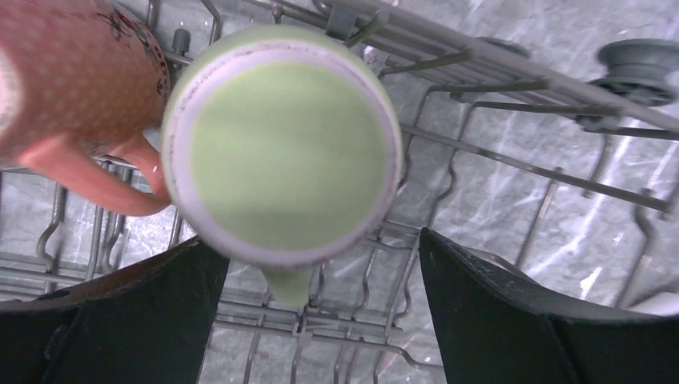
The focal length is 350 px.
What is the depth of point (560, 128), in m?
0.220
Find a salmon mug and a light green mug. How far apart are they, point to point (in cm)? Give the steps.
Salmon mug: at (86, 78), depth ≈ 10.3 cm
Light green mug: at (281, 152), depth ≈ 8.2 cm
Difference in the image plane ≈ 6.8 cm
Depth difference = 10.3 - 8.2 = 2.1 cm
Distance = √(difference in the image plane² + depth difference²) = √(6.8² + 2.1²) = 7.1 cm
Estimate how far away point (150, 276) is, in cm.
8.9
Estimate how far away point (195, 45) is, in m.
0.169
